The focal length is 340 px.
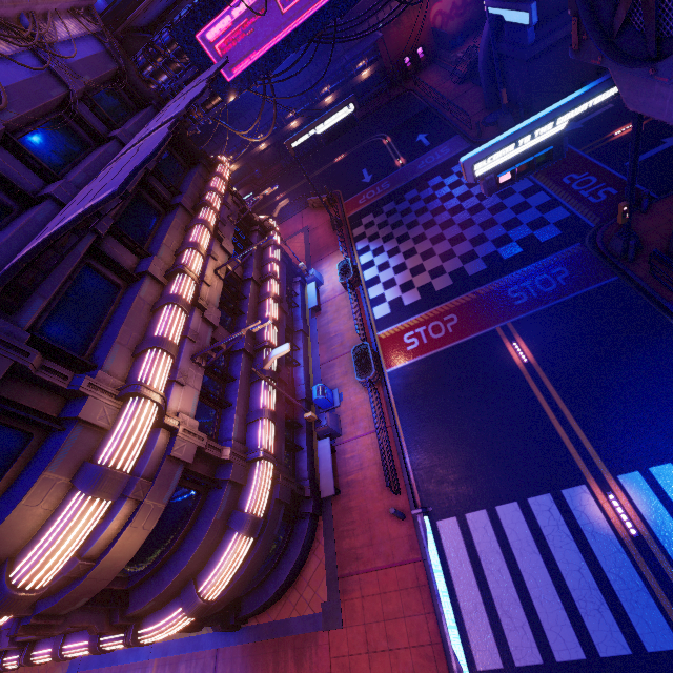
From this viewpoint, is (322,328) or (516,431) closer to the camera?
(516,431)

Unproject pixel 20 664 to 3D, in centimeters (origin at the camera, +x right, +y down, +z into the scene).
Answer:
(-1045, 1083, 1112)

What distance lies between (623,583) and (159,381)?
1338 cm

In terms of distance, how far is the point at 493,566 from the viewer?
34.4 feet

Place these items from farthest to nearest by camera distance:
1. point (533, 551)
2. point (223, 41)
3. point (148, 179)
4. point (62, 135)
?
point (223, 41)
point (148, 179)
point (62, 135)
point (533, 551)

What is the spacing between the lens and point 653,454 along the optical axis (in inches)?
399

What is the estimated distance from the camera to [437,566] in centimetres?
1110

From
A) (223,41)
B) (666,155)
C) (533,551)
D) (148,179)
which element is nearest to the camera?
(533,551)

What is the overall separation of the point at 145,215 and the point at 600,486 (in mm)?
18537

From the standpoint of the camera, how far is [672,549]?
8883 mm

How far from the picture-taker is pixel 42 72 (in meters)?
10.7

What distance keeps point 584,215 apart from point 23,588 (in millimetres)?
23168

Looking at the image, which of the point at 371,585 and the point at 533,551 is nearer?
the point at 533,551

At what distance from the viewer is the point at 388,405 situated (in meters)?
15.4

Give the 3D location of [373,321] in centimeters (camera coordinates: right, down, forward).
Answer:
(215, -88, 1934)

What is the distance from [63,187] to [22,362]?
5.60 m

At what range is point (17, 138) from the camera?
31.3 ft

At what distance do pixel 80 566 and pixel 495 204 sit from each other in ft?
77.1

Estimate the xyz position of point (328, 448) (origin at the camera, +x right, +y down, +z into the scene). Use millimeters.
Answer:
(-348, 4935, 14828)

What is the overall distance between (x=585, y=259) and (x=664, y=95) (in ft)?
28.3

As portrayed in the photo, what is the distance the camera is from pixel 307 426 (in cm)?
1645

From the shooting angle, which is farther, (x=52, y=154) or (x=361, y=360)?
(x=361, y=360)

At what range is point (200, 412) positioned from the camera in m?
11.6
